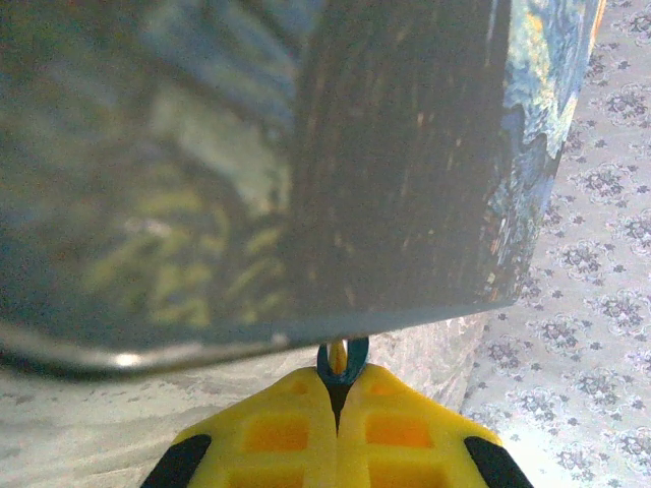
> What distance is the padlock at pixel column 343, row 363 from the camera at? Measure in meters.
Around 0.089 m.
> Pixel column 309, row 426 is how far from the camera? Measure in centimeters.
Around 6.7 cm.
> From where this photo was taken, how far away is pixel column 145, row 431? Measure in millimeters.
Around 115 mm.
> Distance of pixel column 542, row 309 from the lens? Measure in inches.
Around 23.9 in.
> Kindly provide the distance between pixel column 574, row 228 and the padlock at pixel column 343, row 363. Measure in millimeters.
Around 624 mm.
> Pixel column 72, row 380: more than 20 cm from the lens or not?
No.
